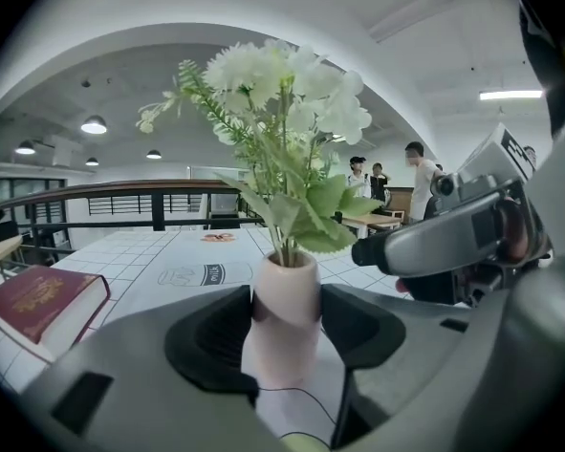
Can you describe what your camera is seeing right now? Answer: A gripper is closed around a pale vase of white flowers on a white table marked with lines, with a dark red book to the left and a few people in the background of a bright room.
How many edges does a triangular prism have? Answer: A triangular prism has nine edges.
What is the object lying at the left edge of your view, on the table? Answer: It's a thick dark red book with gold markings on its cover.
Could you estimate how far point (264, 303) is from the camera, in centimeters? Answer: 8.8 cm
Report the depth value at the pink vase at pixel (286, 324). Give it in centimeters. Answer: 8.6 cm
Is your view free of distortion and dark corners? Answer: No, the wide-angle lens bends straight lines and the corners are dark.
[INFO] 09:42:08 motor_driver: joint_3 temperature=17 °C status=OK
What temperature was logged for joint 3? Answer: 17 °C
Compute the depth of point (348, 311) in camera coordinates. Give it in centimeters. Answer: 6.5 cm
